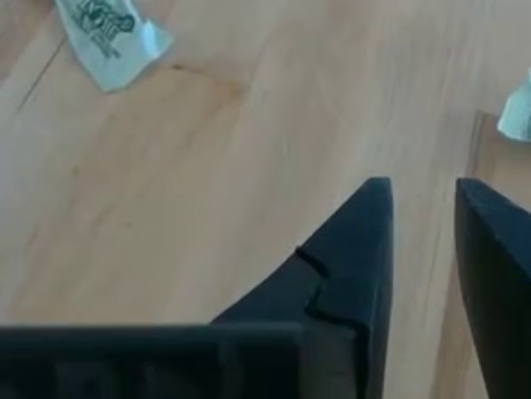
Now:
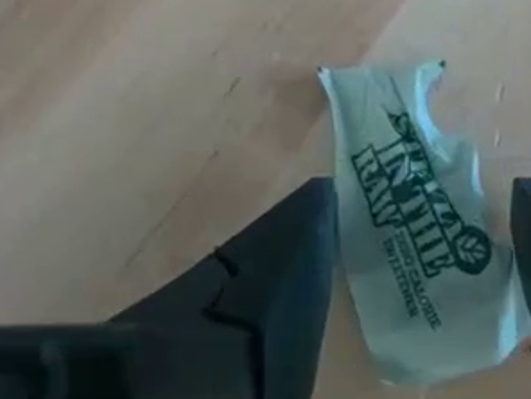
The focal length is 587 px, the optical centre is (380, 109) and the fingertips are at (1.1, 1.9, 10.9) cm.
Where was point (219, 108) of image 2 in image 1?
[0, 16]
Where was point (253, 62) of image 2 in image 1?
out of view
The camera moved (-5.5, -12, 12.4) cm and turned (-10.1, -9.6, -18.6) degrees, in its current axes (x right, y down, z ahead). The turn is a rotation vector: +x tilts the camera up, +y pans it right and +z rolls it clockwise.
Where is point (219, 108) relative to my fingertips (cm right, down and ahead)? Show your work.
Match in image 1: (0, 16)
Lens distortion: small
With the camera's turn undone = (0, 16) rotated by (10.1, 9.6, 18.6) degrees = (171, -180)
Parallax in y = -180 - 108 = -288 px
Pixels from centre = -180 - 109 = -289 px
Depth = (focal length × move down - pixels from centre × move ahead) / parallax = (587 × (-12) - (-289) × 12.4) / (-288) = (-7044 - (-3583.6)) / (-288) = -3460.4 / (-288) = 12.0 cm
Right of the camera = (x - centre x) × depth / focal length = (219 - 380) × 12.0 / 587 = -3.3 cm
Down from the camera = (y - centre y) × depth / focal length = (108 - 109) × 12.0 / 587 = 0.0 cm
Offset = (right, down, depth) - fingertips = (-3.3, 0.0, 12.0) - (1.1, 1.9, 10.9) = (-4.4, -1.9, 1.1) cm
Is that point where the fingertips would close? no
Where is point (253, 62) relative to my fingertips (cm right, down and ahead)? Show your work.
Match in image 1: out of view, so can't triangulate
Depth by eye ≈ 11.8 cm
Right of the camera = (x - centre x) × depth / focal length = (253 - 380) × 11.8 / 587 = -2.6 cm
Down from the camera = (y - centre y) × depth / focal length = (62 - 109) × 11.8 / 587 = -0.9 cm
Offset = (right, down, depth) - fingertips = (-2.6, -0.9, 11.8) - (1.1, 1.9, 10.9) = (-3.7, -2.8, 0.9) cm
Is that point where the fingertips would close? no
